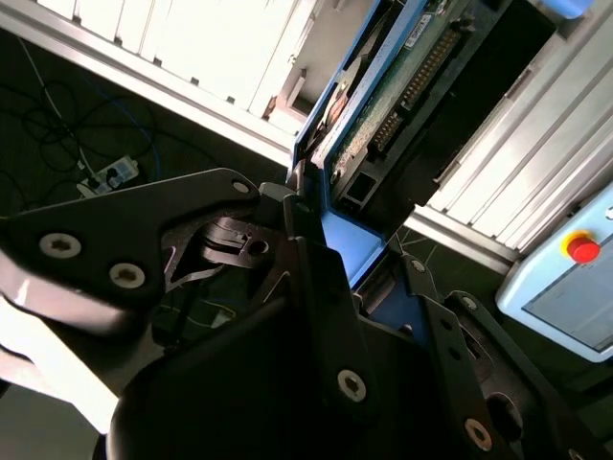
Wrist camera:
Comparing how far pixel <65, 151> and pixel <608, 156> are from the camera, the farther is pixel <65, 151>.
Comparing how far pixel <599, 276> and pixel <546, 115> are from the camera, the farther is pixel <599, 276>.
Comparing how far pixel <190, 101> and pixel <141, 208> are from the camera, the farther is pixel <190, 101>.
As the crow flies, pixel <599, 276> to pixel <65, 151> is 147.8cm.
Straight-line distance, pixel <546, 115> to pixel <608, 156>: 9.5cm.
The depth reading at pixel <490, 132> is 40.6cm.
